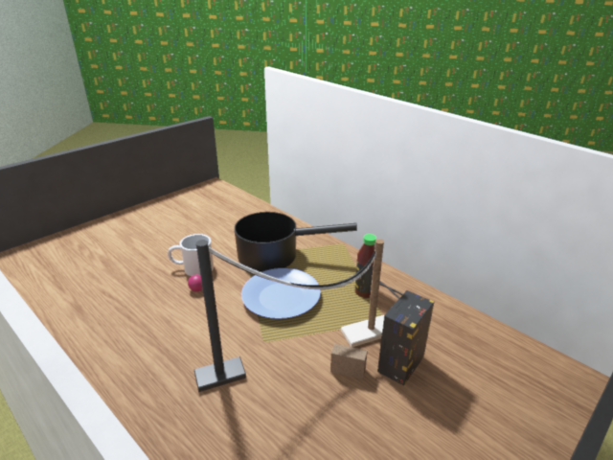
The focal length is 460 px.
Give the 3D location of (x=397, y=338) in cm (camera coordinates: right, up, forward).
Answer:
(17.5, -20.9, 86.6)

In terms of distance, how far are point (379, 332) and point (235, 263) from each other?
0.398 m

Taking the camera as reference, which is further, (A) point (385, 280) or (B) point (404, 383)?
(A) point (385, 280)

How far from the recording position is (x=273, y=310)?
3.627ft

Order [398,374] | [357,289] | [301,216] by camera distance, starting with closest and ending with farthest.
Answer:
[398,374]
[357,289]
[301,216]

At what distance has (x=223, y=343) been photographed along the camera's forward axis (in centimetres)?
101.9

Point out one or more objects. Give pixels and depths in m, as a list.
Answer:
- mug (190, 254): 1.191 m
- pot (270, 232): 1.366 m
- box (348, 360): 0.914 m
- plate (280, 295): 1.151 m

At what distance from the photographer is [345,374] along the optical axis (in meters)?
0.936

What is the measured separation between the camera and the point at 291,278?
3.942ft

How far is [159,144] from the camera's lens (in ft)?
5.065

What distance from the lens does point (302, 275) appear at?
3.939 feet

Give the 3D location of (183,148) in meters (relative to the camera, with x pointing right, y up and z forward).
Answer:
(-0.426, 0.284, 1.613)

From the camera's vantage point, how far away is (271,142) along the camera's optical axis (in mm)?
1891

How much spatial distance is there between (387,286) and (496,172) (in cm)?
43.9

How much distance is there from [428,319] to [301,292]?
1.195 feet

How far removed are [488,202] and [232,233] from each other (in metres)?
0.764

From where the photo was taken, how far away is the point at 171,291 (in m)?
1.174
